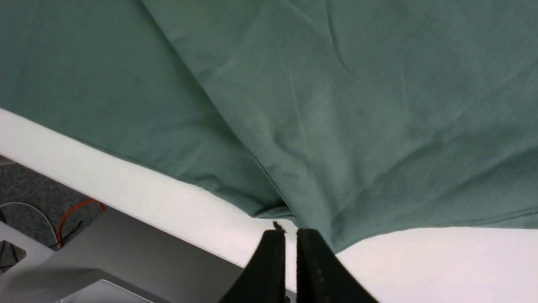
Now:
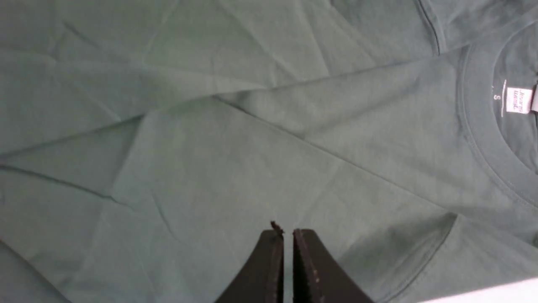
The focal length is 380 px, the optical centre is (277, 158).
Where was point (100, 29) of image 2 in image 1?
out of view
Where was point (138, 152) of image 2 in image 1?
out of view
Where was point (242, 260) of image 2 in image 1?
[409, 115]
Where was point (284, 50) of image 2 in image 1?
out of view
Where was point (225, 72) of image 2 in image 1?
out of view
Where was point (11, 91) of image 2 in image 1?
out of view
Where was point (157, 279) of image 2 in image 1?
[302, 113]
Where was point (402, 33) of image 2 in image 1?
out of view
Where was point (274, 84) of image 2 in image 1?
out of view
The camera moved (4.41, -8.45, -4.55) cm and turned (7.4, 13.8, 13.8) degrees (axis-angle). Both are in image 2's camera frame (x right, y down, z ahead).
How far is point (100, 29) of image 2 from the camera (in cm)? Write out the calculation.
Match in image 1: out of view, so can't triangulate
Estimated depth ≈ 28.2 cm
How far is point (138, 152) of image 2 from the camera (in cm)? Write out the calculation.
Match in image 1: out of view, so can't triangulate
Estimated depth ≈ 29.2 cm
